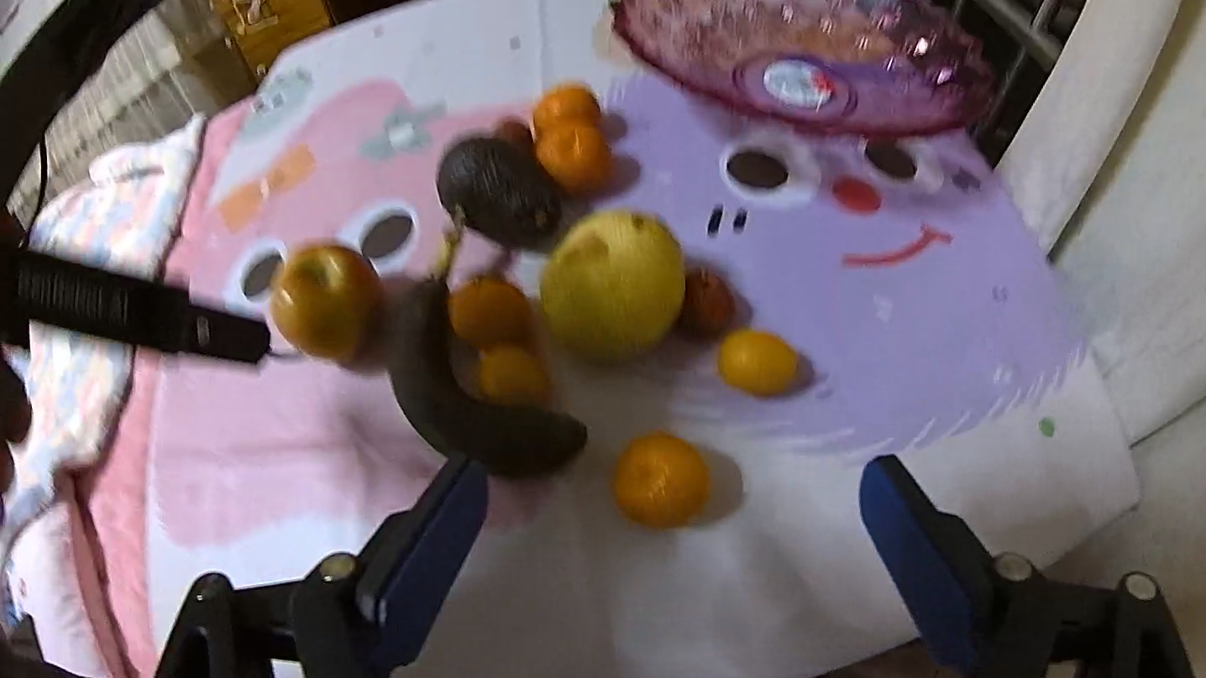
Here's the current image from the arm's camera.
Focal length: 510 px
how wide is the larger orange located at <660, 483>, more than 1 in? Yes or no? yes
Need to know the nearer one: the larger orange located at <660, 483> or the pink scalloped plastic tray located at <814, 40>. larger orange
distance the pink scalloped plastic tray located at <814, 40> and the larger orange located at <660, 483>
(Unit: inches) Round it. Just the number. 15
